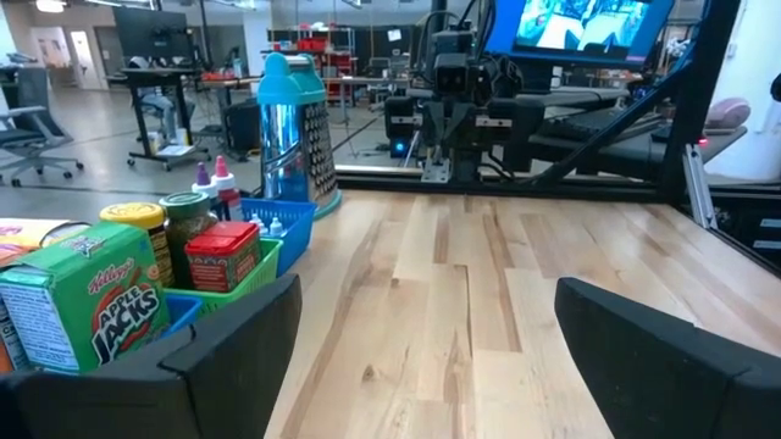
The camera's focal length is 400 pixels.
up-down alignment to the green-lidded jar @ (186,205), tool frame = down 4.3 centimetres
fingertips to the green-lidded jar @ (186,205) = 28.8 centimetres
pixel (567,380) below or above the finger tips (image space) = below
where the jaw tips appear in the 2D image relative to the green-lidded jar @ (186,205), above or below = below
